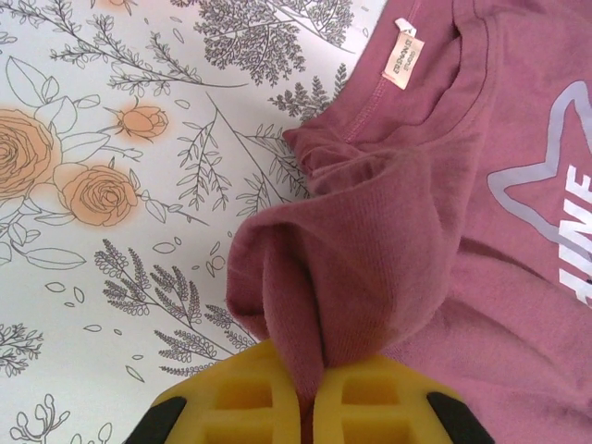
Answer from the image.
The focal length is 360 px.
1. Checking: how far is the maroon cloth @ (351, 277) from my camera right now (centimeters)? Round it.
7
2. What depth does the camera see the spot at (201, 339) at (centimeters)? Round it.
15
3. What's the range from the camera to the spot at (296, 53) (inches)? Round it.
8
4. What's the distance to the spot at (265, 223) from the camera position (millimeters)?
82
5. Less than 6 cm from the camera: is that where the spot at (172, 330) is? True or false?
false
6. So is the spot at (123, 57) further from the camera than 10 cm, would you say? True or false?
true
